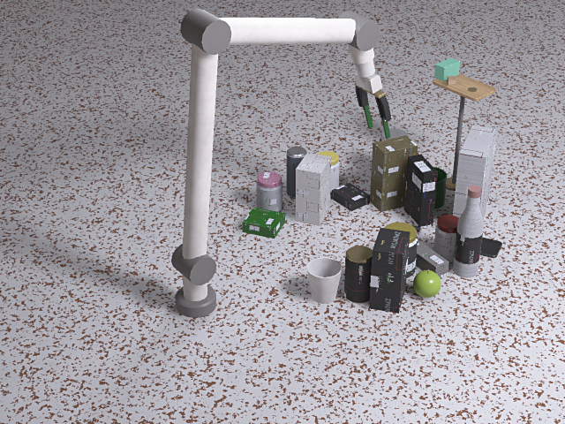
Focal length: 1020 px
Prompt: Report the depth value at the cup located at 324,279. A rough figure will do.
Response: From the look of it, the cup located at 324,279 is 2.3 metres from the camera.

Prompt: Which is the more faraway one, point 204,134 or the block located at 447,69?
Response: Of point 204,134 and the block located at 447,69, the camera is farther from the block located at 447,69.

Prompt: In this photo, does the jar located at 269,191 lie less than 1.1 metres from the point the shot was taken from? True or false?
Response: false

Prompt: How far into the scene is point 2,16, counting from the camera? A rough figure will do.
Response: From the look of it, point 2,16 is 3.8 metres from the camera.

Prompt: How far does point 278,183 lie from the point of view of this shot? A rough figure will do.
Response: Relative to the camera, point 278,183 sits at a depth of 2.6 metres.

